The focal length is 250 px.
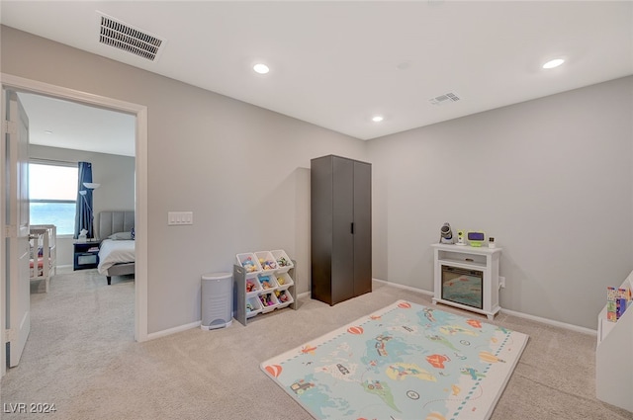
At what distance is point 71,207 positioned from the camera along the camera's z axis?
5.88 m

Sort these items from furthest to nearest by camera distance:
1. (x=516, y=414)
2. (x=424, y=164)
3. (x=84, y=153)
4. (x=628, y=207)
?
(x=84, y=153) > (x=424, y=164) > (x=628, y=207) > (x=516, y=414)

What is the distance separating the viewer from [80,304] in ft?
11.1

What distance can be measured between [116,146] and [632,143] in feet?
26.5

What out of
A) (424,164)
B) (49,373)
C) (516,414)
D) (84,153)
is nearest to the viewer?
(516,414)

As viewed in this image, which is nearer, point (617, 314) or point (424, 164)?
point (617, 314)

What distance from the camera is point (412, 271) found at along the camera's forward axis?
4.06 m

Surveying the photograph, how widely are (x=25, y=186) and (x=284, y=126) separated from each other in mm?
2758

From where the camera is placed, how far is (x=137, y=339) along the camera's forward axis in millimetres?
2410

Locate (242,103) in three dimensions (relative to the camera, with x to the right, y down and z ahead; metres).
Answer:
(-0.91, -1.31, 3.12)

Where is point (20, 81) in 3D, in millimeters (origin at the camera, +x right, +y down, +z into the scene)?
(-2223, -965, 1908)

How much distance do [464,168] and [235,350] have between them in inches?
141

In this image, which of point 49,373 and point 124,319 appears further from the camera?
point 124,319

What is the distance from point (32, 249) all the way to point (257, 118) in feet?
13.7

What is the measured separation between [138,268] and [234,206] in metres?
1.13

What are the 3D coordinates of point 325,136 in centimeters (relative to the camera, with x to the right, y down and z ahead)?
(15, -119, 414)

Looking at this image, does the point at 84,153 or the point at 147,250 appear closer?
the point at 147,250

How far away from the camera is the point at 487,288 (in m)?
3.03

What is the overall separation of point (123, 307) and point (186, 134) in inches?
96.5

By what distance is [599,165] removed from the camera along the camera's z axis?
2627 mm

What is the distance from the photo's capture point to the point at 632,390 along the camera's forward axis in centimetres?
162

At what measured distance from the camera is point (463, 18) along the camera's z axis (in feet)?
5.82

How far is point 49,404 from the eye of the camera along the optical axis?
5.34 ft
